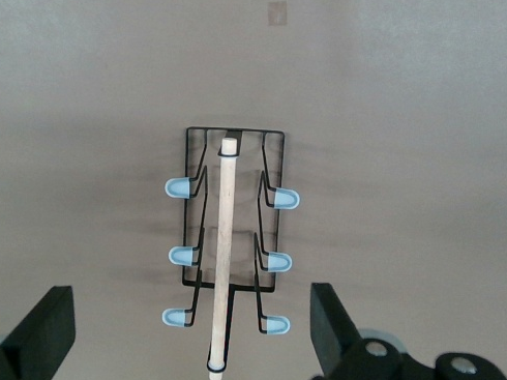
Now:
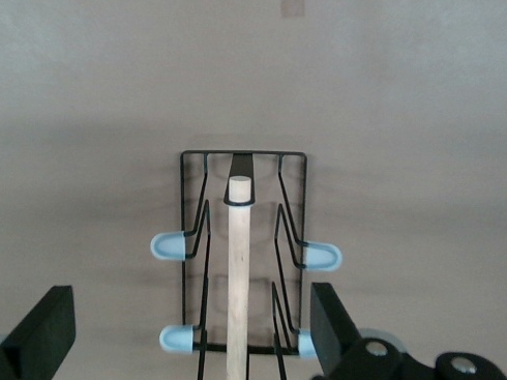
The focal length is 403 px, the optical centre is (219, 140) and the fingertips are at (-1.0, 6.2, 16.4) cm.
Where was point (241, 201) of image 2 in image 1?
[229, 154]
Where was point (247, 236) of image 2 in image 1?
[233, 179]
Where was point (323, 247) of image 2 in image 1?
[287, 192]
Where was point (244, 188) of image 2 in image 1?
[232, 145]
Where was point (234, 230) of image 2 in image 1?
[224, 174]
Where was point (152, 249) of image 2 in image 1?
[165, 190]
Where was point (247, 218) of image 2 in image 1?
[234, 166]
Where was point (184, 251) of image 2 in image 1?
[188, 191]
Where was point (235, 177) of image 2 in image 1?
[226, 138]
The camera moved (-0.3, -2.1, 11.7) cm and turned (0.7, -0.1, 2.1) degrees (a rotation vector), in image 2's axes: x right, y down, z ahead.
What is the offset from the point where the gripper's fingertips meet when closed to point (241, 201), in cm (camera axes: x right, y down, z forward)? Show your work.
Match in image 1: (229, 154)
Lens distortion: small
Corrected for the turn = (229, 154) rotated by (-0.7, 0.1, -2.1) degrees = (230, 159)
Disparity in y = 159 - 201 = -42 px
Pixels from centre = 159 - 140 = 19 px
Depth = (focal length * move down - pixels from centre * move ahead) / disparity = (403 * (-2.1) - 19 * 11.7) / (-42) = (-846.3 - 222.3) / (-42) = -1068.6 / (-42) = 25.4 cm
Right of the camera = (x - centre x) * depth / focal length = (241 - 219) * 25.4 / 403 = 1.4 cm
Down from the camera = (y - centre y) * depth / focal length = (201 - 140) * 25.4 / 403 = 3.8 cm
From the fingertips = (right, down, depth) - fingertips = (1.4, 3.8, 25.4) - (-1.0, 6.2, 16.4) = (2.4, -2.4, 9.0) cm
Is that point where the fingertips would close? no
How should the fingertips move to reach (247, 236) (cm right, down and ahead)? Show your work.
Match in image 1: (233, 179)
Lens distortion: small
Corrected for the turn = (233, 179) rotated by (-0.7, 0.1, -2.1) degrees = (235, 183)
Disparity in y = 183 - 236 = -53 px
Pixels from centre = 183 - 140 = 43 px
Depth = (focal length * move down - pixels from centre * move ahead) / disparity = (403 * (-2.1) - 43 * 11.7) / (-53) = (-846.3 - 503.1) / (-53) = -1349.4 / (-53) = 25.5 cm
Right of the camera = (x - centre x) * depth / focal length = (247 - 219) * 25.5 / 403 = 1.8 cm
Down from the camera = (y - centre y) * depth / focal length = (236 - 140) * 25.5 / 403 = 6.1 cm
From the fingertips = (right, down, depth) - fingertips = (1.8, 6.1, 25.5) - (-1.0, 6.2, 16.4) = (2.8, -0.1, 9.1) cm
Is that point where the fingertips would close? no
